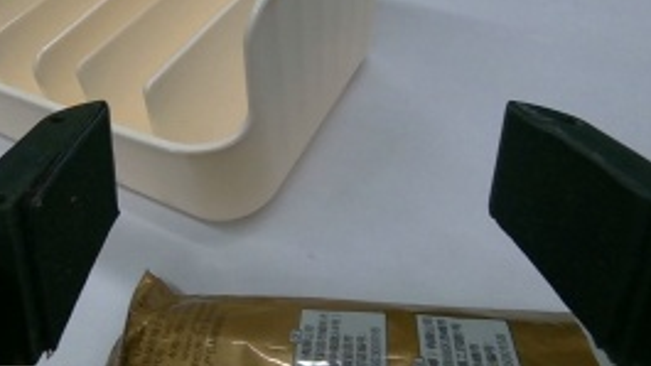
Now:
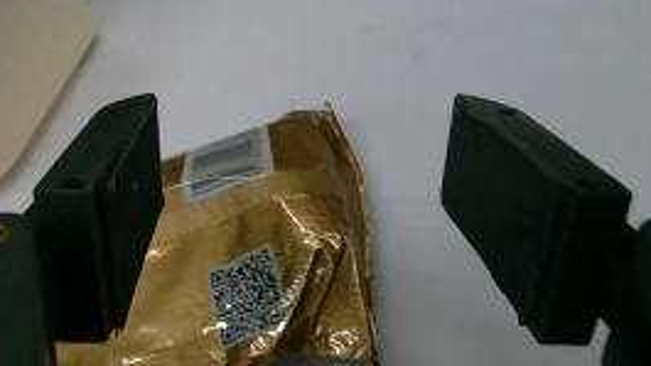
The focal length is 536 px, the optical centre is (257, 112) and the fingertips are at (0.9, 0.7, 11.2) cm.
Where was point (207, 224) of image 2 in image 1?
out of view
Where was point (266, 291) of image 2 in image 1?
out of view
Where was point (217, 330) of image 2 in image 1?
out of view
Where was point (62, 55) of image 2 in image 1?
[340, 77]
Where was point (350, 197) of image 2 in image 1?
out of view
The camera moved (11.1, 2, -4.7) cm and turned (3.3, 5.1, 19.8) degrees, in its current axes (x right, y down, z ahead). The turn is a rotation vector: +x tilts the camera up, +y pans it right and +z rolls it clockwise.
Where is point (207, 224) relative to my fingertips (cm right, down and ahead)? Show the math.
In image 1: out of view, so can't triangulate
Estimated depth ≈ 15.9 cm
Right of the camera = (x - centre x) · depth / focal length = (207 - 257) · 15.9 / 536 = -1.5 cm
Down from the camera = (y - centre y) · depth / focal length = (224 - 112) · 15.9 / 536 = 3.3 cm
From the fingertips = (right, down, depth) - fingertips = (-1.5, 3.3, 15.9) - (0.9, 0.7, 11.2) = (-2.4, 2.6, 4.7) cm
Is that point where the fingertips would close? no
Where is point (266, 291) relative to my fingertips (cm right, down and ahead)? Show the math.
In image 1: out of view, so can't triangulate
Estimated depth ≈ 14.0 cm
Right of the camera = (x - centre x) · depth / focal length = (266 - 257) · 14.0 / 536 = 0.2 cm
Down from the camera = (y - centre y) · depth / focal length = (291 - 112) · 14.0 / 536 = 4.7 cm
From the fingertips = (right, down, depth) - fingertips = (0.2, 4.7, 14.0) - (0.9, 0.7, 11.2) = (-0.7, 4.0, 2.8) cm
Is that point where the fingertips would close? no
